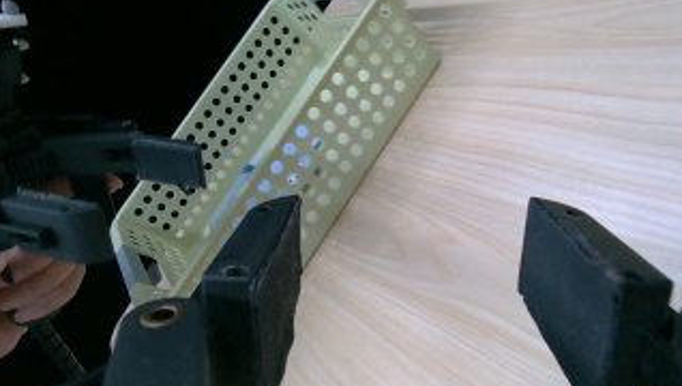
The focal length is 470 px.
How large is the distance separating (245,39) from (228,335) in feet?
1.500

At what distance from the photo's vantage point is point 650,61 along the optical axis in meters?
0.236

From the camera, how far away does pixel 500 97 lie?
0.300 meters

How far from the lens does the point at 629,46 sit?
9.80 inches

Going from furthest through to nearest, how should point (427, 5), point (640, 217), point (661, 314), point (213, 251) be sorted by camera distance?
1. point (427, 5)
2. point (213, 251)
3. point (640, 217)
4. point (661, 314)

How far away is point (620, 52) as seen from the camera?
25.1cm

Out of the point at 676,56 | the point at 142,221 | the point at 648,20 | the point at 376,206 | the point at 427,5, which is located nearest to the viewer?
the point at 676,56

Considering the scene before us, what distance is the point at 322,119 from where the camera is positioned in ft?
1.061

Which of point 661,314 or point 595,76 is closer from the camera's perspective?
point 661,314

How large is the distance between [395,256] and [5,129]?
0.225 meters

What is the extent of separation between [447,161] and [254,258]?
249 mm

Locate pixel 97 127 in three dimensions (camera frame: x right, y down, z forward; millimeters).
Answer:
(-135, -37, 267)

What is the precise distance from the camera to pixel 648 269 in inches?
2.62

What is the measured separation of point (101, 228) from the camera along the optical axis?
17.6 cm

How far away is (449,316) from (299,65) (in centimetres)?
35.5

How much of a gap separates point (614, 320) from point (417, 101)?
0.311m

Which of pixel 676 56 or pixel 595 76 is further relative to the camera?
pixel 595 76

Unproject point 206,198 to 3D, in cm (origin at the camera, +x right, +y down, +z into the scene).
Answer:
(-14.1, 0.6, 50.3)

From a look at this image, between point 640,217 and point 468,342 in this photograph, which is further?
point 468,342

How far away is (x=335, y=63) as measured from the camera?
317 millimetres

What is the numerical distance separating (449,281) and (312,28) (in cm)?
34.6

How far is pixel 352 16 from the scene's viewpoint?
423mm

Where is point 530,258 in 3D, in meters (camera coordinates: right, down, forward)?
(0.039, 0.013, 0.094)
